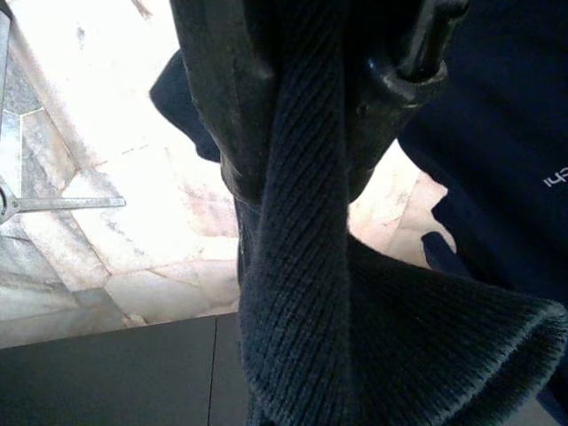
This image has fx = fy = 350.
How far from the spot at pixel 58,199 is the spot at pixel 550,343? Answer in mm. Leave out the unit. 743
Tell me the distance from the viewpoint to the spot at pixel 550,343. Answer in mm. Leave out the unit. 63
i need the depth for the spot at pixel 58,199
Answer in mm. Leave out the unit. 644
